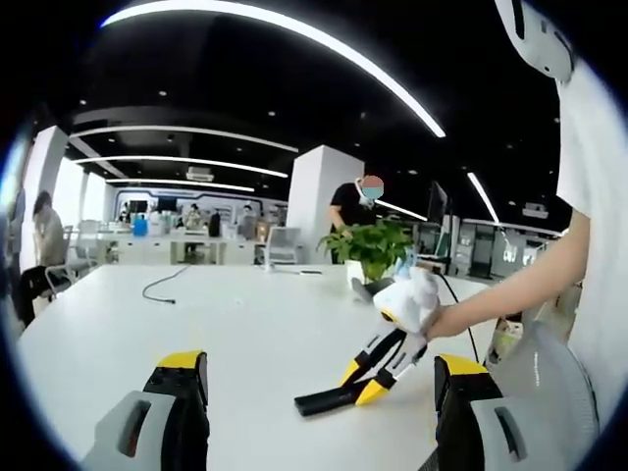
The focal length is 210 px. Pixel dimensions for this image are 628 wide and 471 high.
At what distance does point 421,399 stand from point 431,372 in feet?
0.29

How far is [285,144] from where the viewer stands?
320.9 cm

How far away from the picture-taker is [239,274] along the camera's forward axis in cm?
92.4

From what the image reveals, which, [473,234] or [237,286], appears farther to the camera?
[473,234]

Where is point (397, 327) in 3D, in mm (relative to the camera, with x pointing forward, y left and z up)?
(280, -105, -105)

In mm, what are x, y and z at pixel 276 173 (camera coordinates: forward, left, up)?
(4594, 1188, 1975)

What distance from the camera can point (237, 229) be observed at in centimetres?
309.6

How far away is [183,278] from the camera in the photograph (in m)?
0.72

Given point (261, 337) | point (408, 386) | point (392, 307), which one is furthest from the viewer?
point (261, 337)

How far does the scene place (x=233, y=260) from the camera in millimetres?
2503

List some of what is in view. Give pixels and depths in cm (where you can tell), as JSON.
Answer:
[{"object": "loose cable", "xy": [146, 292]}, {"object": "potted plant", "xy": [370, 245], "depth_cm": 77.0}]

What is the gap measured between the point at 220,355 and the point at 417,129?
3.13 m

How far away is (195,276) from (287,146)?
3201mm

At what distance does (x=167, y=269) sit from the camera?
79.2cm

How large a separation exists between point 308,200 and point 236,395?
10.314 feet

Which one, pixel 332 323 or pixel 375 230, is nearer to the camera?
pixel 332 323

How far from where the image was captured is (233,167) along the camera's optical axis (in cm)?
455.1

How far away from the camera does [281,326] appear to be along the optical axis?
478 mm
